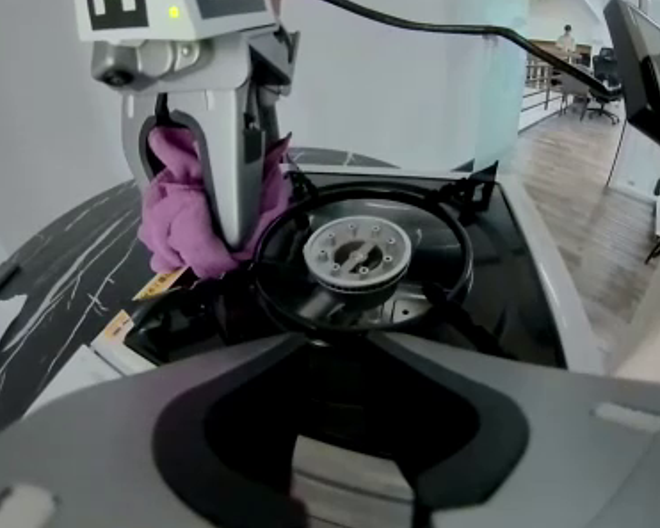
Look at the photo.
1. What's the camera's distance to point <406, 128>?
124.9 cm.
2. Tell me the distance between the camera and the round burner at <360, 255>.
17.7 cm.
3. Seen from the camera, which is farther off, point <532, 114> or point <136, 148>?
Point <532, 114>.
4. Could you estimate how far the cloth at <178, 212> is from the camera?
14.0 cm.
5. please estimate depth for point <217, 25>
7.6 cm.
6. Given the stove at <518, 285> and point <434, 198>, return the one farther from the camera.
Point <434, 198>.
